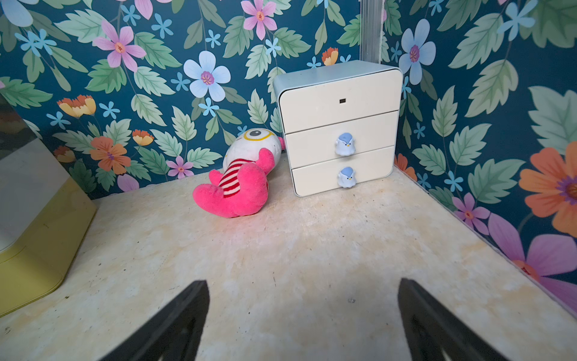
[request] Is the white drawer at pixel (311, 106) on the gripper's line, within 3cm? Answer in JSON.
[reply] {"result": false}
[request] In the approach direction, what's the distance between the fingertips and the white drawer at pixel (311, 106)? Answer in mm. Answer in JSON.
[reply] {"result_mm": 227}
